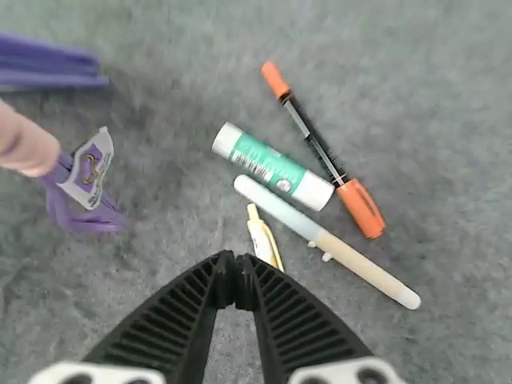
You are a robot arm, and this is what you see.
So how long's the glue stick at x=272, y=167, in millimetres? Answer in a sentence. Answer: In the real world, the longest dimension of the glue stick at x=272, y=167 is about 82 mm.
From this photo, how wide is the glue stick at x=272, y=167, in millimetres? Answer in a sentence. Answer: From the image, the width of the glue stick at x=272, y=167 is estimated at 21 mm.
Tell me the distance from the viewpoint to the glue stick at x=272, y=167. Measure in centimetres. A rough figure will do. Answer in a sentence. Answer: Looking through the camera, the glue stick at x=272, y=167 is about 23 cm away.
